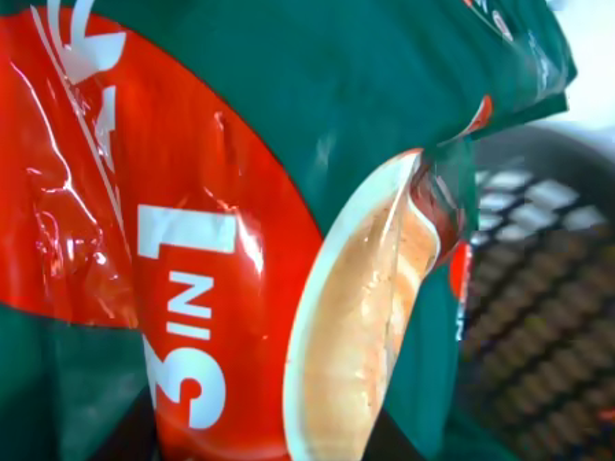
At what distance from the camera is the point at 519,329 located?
0.42 metres

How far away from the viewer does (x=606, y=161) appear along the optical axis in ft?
1.15

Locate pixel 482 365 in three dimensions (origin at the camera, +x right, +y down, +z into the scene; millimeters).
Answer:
(169, 133, 451)

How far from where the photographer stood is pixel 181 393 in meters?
0.06

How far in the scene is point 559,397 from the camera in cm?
39.6

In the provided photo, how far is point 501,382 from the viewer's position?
437 millimetres

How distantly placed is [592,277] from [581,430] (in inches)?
5.00

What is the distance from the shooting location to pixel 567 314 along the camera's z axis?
386 mm

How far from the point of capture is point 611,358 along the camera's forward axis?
1.184 feet

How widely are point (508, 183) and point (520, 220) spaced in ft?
0.12

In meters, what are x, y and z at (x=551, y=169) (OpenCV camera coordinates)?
(0.191, -0.048, 0.372)

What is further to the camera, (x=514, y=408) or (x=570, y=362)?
(x=514, y=408)

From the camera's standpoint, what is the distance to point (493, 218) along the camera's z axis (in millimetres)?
416

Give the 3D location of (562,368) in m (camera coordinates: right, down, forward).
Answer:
(0.212, 0.116, 0.392)

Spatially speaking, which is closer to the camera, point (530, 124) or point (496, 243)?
point (530, 124)

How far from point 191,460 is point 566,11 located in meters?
0.48

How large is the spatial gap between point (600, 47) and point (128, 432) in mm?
534

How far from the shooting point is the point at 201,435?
6.5 centimetres

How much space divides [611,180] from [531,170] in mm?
53

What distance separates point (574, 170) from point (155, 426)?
1.252ft
